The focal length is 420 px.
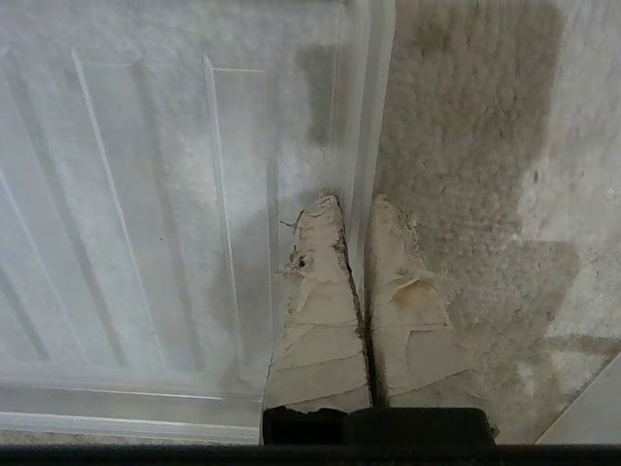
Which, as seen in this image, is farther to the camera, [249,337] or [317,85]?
[249,337]

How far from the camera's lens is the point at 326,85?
11.6 cm

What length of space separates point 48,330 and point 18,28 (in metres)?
0.125

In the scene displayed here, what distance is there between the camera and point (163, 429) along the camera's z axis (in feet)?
0.635

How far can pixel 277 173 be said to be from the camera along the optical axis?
133 millimetres

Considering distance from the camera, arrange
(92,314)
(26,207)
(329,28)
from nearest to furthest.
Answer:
(329,28) → (26,207) → (92,314)

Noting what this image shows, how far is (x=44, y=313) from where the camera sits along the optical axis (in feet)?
0.575

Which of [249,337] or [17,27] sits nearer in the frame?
[17,27]

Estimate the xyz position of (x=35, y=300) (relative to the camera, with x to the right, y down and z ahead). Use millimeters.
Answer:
(-113, 28, 171)

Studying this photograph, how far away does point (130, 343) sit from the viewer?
18.4 cm

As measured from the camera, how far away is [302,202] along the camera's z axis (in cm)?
13.8

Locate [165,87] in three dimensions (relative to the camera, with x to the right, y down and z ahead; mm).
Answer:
(-41, -42, 118)

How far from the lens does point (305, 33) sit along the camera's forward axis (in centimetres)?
10.8

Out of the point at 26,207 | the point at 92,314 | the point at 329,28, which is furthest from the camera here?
the point at 92,314

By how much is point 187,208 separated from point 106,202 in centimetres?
2.8

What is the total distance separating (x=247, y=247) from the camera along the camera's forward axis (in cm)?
15.1

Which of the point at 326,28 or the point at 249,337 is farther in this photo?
the point at 249,337

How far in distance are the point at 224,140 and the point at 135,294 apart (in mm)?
80

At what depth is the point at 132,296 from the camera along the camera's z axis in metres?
0.168

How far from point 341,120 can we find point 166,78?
51 millimetres

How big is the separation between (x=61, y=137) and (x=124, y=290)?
65mm

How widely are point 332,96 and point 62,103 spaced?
3.10 inches

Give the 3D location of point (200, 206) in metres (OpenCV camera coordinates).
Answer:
(-0.037, -0.009, 0.142)
